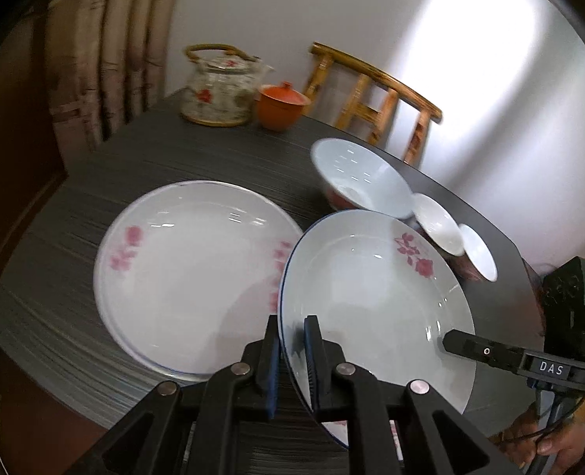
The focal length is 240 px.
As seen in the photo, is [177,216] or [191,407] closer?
[191,407]

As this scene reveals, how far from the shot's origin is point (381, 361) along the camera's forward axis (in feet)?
0.474

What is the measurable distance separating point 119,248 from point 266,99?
0.309 meters

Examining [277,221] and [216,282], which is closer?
[216,282]

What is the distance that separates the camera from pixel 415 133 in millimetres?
557

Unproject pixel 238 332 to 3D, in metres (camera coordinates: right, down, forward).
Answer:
(-0.043, 0.075, 0.178)

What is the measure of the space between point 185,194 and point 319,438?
24.8 centimetres

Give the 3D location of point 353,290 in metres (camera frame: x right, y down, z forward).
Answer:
(0.044, 0.037, 0.165)

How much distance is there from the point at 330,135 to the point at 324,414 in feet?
1.608

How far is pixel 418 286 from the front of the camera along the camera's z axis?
0.603 feet

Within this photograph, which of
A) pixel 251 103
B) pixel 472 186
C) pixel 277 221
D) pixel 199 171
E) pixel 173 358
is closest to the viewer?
pixel 173 358

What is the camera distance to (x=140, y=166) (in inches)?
10.06

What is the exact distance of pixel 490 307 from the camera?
32.9 centimetres

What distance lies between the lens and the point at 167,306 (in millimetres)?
163

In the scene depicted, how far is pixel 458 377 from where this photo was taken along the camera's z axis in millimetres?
138

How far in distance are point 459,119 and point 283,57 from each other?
21.66 inches

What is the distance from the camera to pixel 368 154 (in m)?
0.337

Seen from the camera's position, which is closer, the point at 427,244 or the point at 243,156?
the point at 427,244

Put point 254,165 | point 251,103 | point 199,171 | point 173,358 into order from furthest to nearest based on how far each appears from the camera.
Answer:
point 251,103 > point 254,165 > point 199,171 > point 173,358

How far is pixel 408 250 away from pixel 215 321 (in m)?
0.171

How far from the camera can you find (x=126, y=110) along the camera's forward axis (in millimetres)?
574

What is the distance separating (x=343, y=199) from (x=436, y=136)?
0.604 metres

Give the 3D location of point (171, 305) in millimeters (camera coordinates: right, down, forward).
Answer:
(-95, 52, 167)
